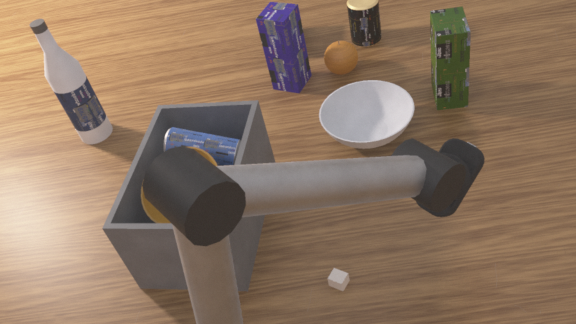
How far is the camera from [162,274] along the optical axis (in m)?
1.016

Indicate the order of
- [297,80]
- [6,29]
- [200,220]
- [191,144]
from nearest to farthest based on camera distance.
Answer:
[200,220], [191,144], [297,80], [6,29]

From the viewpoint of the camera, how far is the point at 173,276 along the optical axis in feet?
3.326

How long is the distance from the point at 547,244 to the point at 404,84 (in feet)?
1.625

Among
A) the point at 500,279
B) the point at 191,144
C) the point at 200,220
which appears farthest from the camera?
the point at 191,144

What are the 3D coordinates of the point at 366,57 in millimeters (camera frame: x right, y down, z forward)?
(187, -248, 1421)

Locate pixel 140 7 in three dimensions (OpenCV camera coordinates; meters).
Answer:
(-0.446, -0.468, 1.810)

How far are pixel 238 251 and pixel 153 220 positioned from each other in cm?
14.9

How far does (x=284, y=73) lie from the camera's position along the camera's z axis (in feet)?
4.414

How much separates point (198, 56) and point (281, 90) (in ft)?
0.976

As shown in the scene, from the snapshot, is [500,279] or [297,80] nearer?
[500,279]

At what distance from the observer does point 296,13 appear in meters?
1.278

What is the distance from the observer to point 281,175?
590mm

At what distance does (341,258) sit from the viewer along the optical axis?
1.026 metres

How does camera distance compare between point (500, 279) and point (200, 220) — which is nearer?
point (200, 220)

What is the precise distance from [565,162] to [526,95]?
19.8 centimetres

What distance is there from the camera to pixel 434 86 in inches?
49.28

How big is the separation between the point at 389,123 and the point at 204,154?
423mm

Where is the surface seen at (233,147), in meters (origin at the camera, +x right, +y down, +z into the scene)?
(-0.095, -0.025, 1.048)

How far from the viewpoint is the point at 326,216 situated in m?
1.099

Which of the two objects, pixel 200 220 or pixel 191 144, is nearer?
pixel 200 220

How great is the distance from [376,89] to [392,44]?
230mm

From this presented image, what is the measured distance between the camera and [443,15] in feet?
3.812
